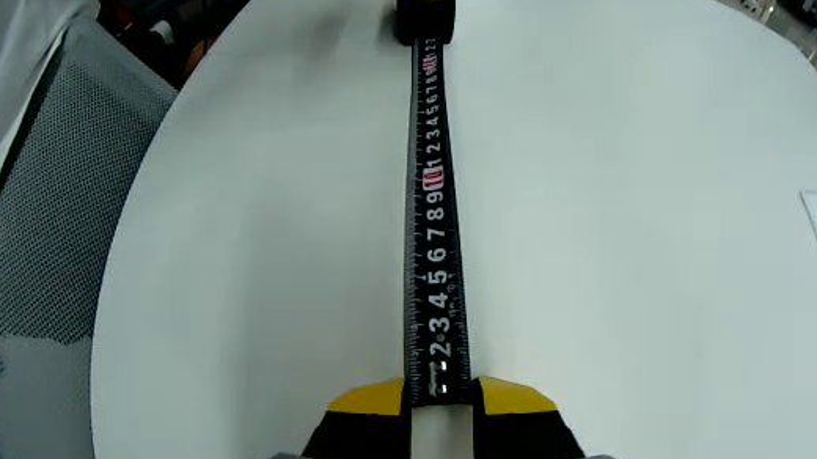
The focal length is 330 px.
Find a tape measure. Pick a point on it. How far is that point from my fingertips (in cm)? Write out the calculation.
Where the fingertips would meet: pixel (457, 374), depth ≈ 12.5 cm
Tape measure: pixel (435, 337), depth ≈ 12.2 cm
Forward = object depth − fingertip depth = 12.2 − 12.5 = -0.3 cm
Right of the fingertips ≈ -0.9 cm
Down from the fingertips ≈ -1.8 cm
Straight-line distance = √(forward² + right² + down²) = √((-0.3)² + (-0.9)² + (-1.8)²) = 2.0 cm
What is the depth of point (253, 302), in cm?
14.4
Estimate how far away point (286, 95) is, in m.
0.21
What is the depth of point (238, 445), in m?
0.11
